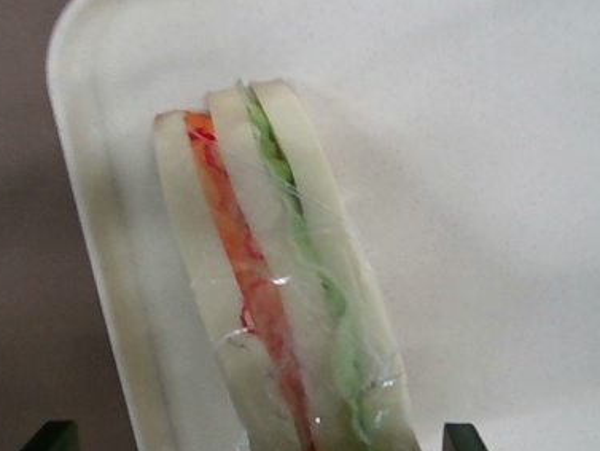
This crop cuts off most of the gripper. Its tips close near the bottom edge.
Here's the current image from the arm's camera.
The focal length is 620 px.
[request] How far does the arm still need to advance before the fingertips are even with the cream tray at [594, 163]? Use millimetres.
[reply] 63 mm
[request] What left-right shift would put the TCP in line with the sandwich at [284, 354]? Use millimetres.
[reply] Right by 5 mm
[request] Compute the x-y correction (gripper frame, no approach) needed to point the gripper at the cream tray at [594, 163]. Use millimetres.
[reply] Right by 111 mm; up by 68 mm
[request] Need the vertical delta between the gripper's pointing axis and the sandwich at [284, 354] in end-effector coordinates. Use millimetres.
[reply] Up by 25 mm
